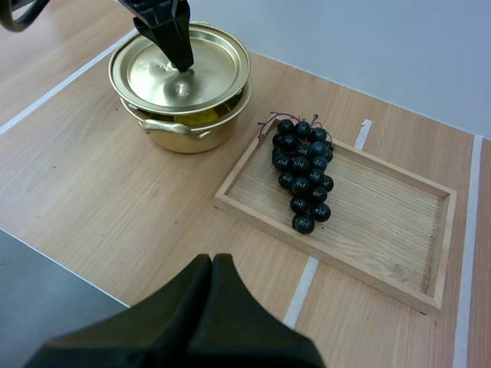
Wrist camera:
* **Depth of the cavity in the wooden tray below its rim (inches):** 0.7
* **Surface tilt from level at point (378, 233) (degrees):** 1
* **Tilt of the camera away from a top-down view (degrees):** 33
